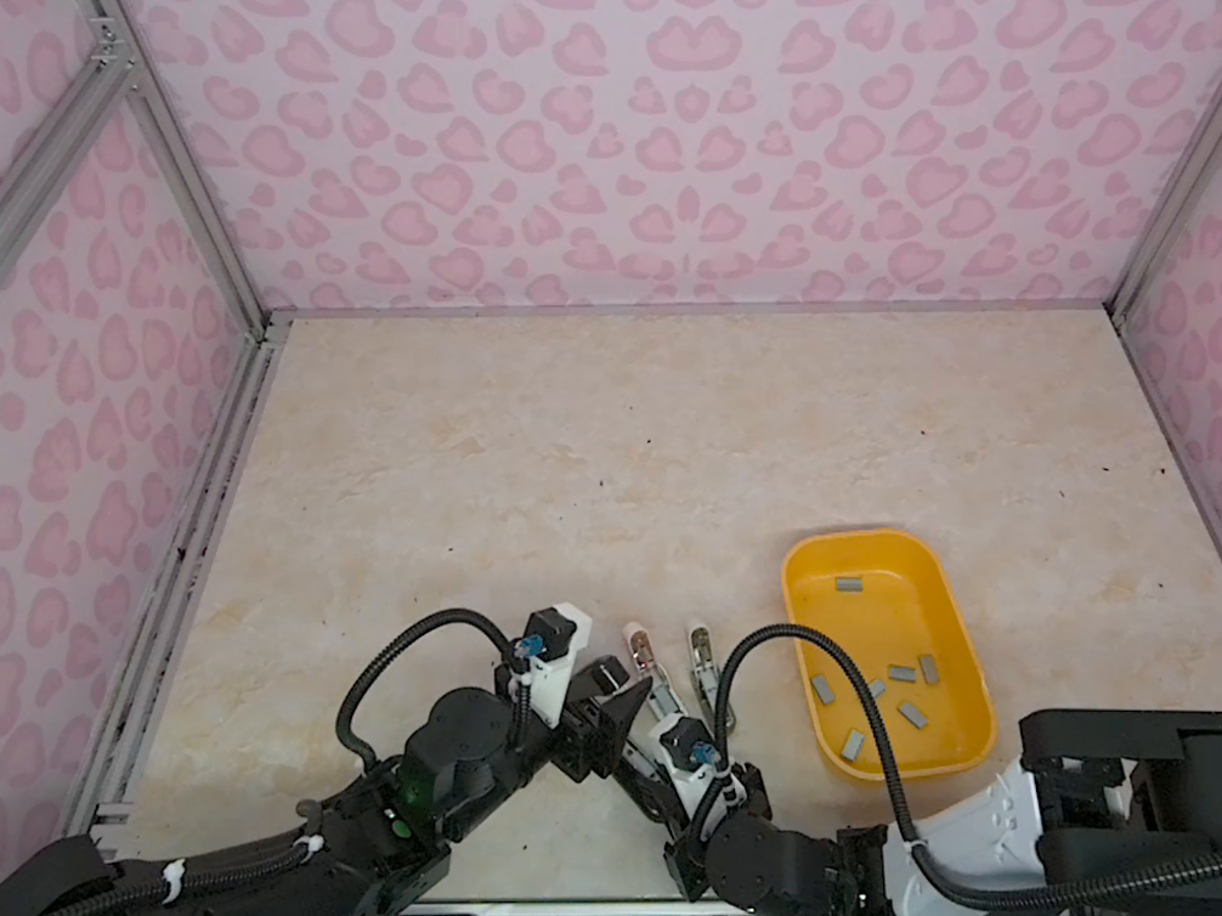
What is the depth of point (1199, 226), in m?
1.118
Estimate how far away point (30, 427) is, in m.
0.842
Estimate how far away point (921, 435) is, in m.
1.108
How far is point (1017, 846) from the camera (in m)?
0.494
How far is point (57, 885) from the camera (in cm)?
45.7
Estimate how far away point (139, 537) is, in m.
1.020
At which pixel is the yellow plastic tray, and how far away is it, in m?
(887, 598), 0.962 m
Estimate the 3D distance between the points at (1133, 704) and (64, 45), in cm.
123.1
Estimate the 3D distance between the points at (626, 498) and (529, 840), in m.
0.370
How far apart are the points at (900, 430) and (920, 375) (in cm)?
10.5
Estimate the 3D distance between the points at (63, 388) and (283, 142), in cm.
37.0
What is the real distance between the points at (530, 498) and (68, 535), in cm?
46.2
